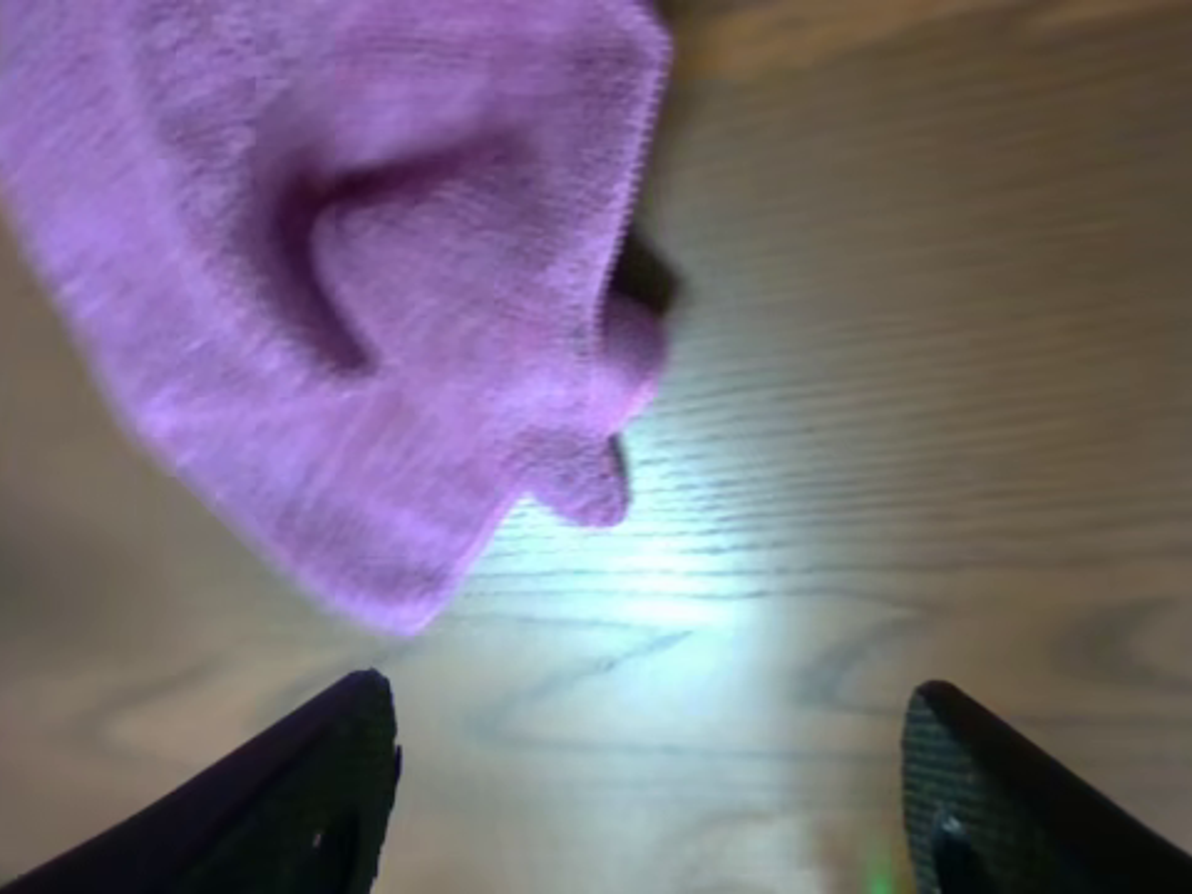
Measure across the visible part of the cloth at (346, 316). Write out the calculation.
Actual span ≈ 18.8 cm
Opposite edges: (65, 316), (649, 316)
Apparent span = 649 - 65 = 584 px
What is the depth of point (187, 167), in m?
0.224
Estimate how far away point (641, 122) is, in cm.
20.1
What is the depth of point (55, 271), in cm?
24.8
